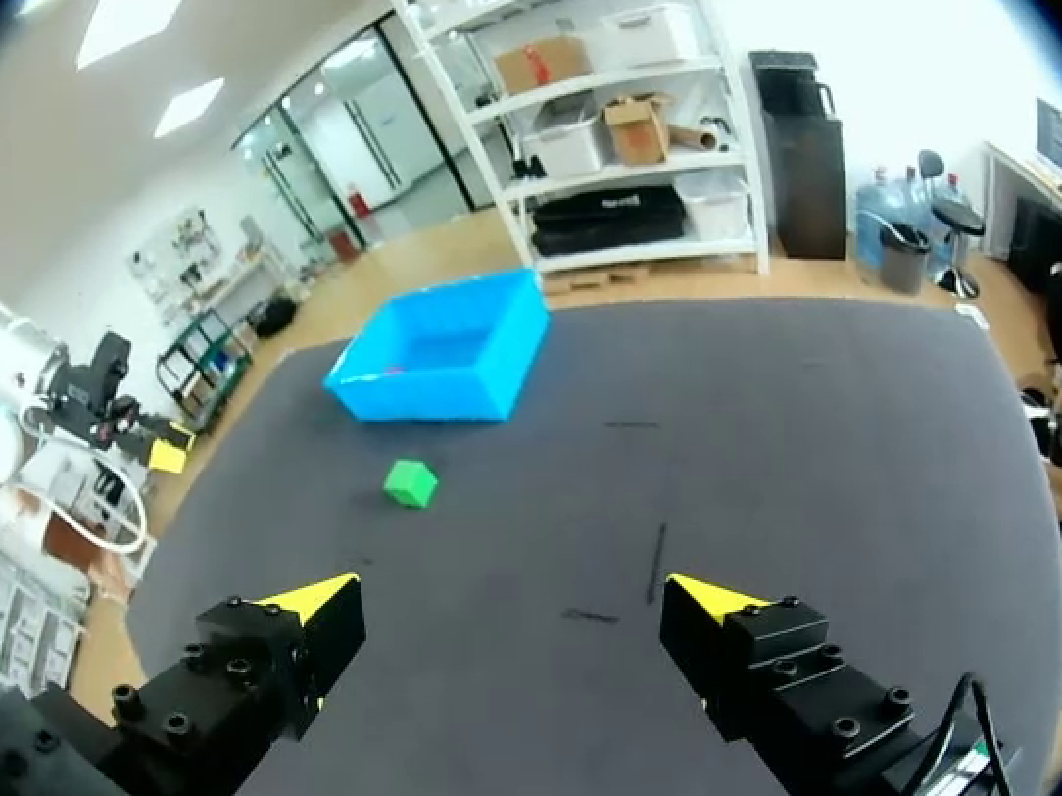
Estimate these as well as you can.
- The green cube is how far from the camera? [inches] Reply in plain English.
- It's 13.9 inches away.
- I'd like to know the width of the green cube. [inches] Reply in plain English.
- 1.9 inches, roughly.
